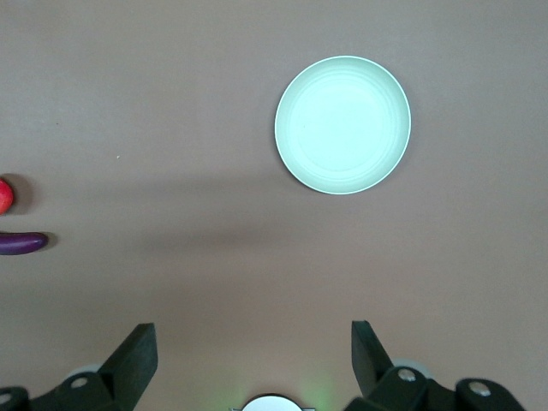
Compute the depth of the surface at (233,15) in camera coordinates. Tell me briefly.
The surface at (233,15) is at a depth of 53.8 cm.

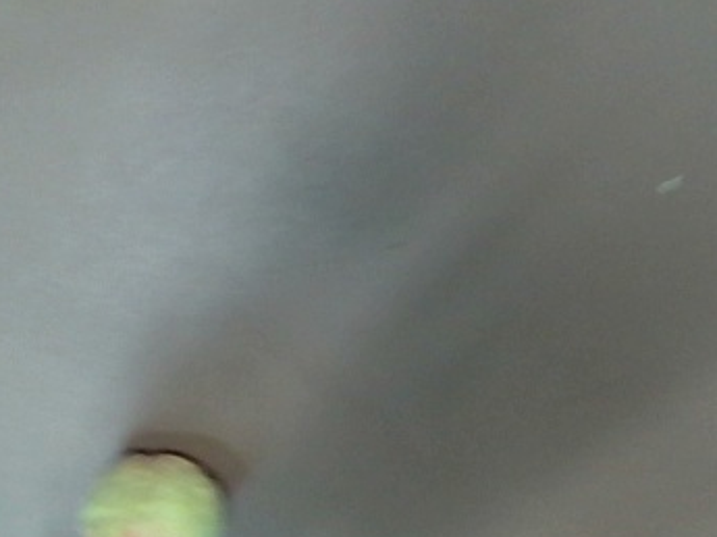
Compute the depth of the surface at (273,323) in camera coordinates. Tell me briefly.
The surface at (273,323) is at a depth of 40.1 cm.

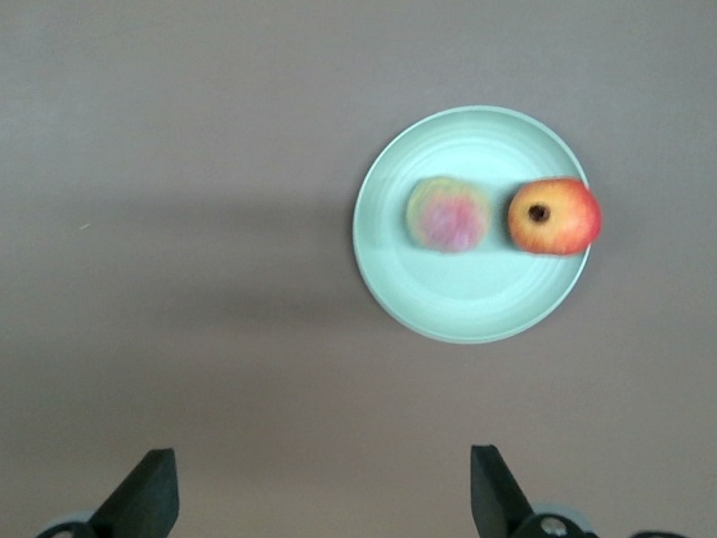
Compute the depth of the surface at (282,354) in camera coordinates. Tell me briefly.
The surface at (282,354) is at a depth of 53.3 cm.

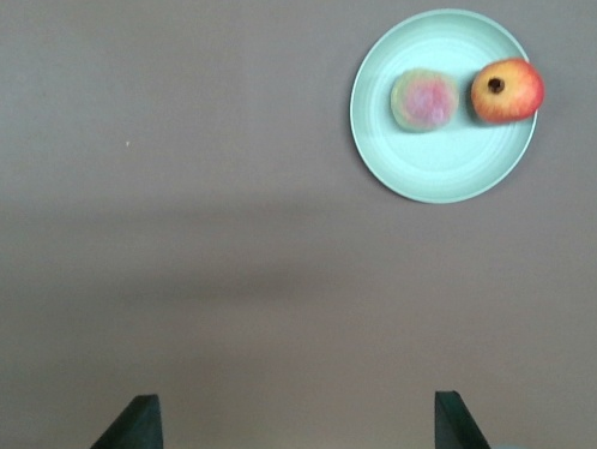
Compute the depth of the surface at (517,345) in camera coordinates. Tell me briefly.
The surface at (517,345) is at a depth of 61.9 cm.

